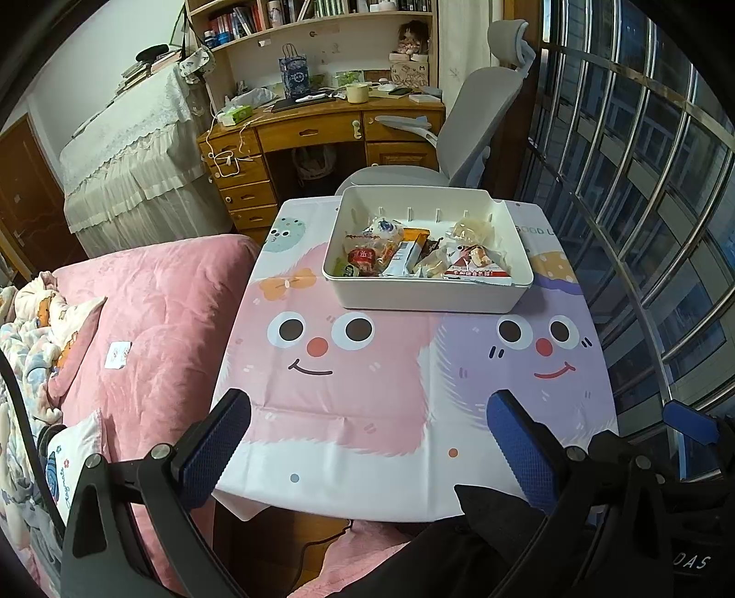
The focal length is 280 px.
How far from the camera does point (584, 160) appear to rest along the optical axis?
1.539ft

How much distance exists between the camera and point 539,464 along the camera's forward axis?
0.07 meters

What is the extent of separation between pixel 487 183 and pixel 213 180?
4.371 feet

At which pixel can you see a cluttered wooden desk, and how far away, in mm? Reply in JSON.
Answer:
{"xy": [317, 129], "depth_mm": 1039}

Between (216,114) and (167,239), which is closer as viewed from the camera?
(216,114)

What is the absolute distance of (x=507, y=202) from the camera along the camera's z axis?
0.60 meters

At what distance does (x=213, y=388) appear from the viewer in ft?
2.13

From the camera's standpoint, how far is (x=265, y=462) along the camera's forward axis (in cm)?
33.4

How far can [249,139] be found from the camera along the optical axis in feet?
3.45

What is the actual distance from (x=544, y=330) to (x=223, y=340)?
2.486 ft

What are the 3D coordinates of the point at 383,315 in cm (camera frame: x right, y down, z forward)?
(2.9, 0.6, 44.9)

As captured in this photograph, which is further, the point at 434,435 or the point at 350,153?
the point at 350,153

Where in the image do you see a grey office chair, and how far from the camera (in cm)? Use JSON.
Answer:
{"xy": [464, 134], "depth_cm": 66.3}

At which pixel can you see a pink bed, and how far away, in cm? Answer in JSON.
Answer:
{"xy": [152, 313], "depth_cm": 67.1}

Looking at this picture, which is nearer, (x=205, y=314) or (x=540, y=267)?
(x=540, y=267)

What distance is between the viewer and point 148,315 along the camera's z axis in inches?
26.25

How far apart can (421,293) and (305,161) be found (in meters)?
1.48

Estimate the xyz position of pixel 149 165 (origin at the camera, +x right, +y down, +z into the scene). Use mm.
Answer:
(-1126, -765, 1005)

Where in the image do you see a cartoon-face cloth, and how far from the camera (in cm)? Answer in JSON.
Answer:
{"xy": [414, 368], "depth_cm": 39.5}

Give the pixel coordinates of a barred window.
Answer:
(643, 184)

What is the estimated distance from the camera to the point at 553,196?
2.128ft

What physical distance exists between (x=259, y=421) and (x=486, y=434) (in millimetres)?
319

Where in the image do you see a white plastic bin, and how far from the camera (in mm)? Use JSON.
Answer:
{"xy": [427, 295], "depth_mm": 402}
